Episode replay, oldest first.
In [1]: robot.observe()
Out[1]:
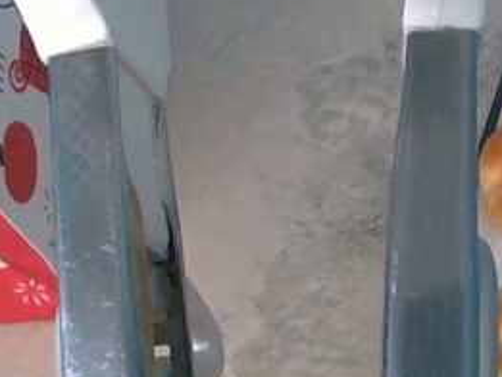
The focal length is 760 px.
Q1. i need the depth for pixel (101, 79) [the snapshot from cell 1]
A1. 7.4 centimeters

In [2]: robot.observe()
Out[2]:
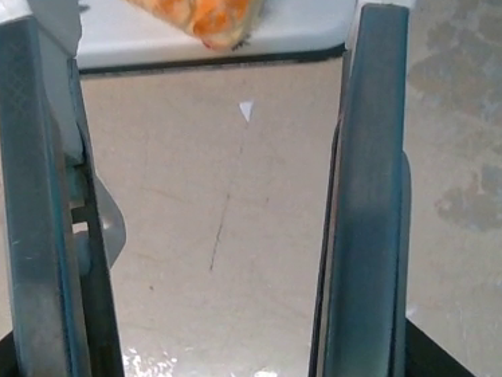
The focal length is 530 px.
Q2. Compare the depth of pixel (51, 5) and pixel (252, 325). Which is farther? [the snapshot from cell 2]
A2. pixel (252, 325)

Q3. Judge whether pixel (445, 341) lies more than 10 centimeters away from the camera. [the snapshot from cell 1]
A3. no

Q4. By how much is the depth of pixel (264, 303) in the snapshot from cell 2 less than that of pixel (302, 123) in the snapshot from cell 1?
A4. 13.6 centimeters

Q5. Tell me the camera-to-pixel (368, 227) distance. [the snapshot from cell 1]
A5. 42.7 centimeters

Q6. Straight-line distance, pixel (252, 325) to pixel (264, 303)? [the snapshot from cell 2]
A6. 1.5 centimeters

